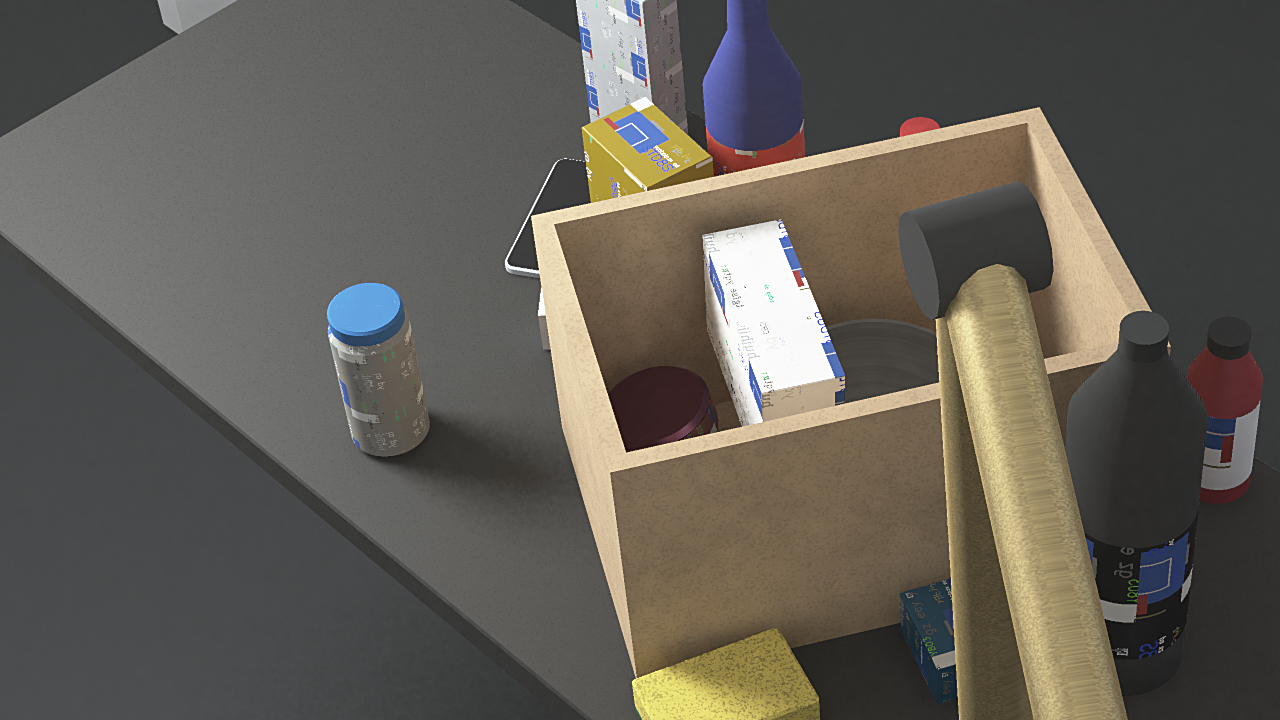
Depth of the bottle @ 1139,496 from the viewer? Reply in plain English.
Close to 1.64 metres.
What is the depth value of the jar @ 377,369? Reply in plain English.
Around 1.93 metres.
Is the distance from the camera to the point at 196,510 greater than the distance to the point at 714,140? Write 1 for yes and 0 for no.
1
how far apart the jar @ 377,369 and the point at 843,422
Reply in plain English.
0.41 metres or so.
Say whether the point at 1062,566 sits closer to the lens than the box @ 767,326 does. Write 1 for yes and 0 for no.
1
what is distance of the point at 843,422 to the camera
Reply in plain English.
Roughly 1.69 metres.
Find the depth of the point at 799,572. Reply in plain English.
I'd say 1.79 metres.
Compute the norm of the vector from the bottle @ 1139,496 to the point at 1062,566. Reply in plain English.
It comes to 0.36 metres.
